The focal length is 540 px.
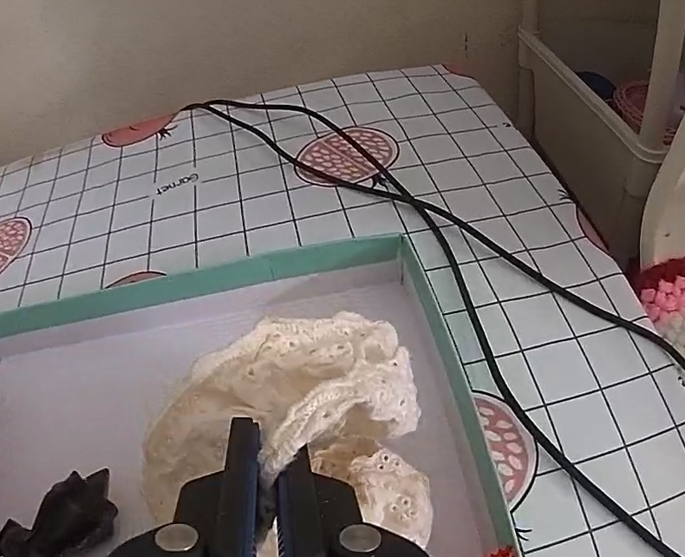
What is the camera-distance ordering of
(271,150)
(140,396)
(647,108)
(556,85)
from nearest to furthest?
(140,396) → (647,108) → (271,150) → (556,85)

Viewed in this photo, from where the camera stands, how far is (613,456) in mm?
193

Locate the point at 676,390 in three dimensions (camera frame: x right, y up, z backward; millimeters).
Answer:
(157, -49, -208)

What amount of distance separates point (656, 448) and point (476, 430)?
9.1 centimetres

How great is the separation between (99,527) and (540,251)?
0.245 meters

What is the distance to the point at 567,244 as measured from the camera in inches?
10.75

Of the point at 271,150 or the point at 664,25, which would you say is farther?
the point at 271,150

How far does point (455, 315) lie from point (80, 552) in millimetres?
196

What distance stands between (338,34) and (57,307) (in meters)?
0.342

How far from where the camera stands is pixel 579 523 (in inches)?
6.94

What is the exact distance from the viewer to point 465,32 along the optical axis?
18.03 inches

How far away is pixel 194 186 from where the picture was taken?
338mm

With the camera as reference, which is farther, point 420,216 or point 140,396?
point 420,216

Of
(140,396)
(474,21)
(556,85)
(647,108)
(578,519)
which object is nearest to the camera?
(578,519)

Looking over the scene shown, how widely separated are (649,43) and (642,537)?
47.6 cm

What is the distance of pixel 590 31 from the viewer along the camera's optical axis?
0.434 meters

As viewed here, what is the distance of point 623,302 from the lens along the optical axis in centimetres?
24.4

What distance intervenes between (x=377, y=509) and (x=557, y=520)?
104 millimetres

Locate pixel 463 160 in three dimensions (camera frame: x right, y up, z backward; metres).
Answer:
(0.078, 0.074, -0.330)

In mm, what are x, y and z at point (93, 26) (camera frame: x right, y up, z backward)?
(-208, 222, -389)

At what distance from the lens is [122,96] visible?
1.446 feet

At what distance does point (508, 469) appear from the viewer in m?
0.196

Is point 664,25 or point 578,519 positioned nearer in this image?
point 578,519
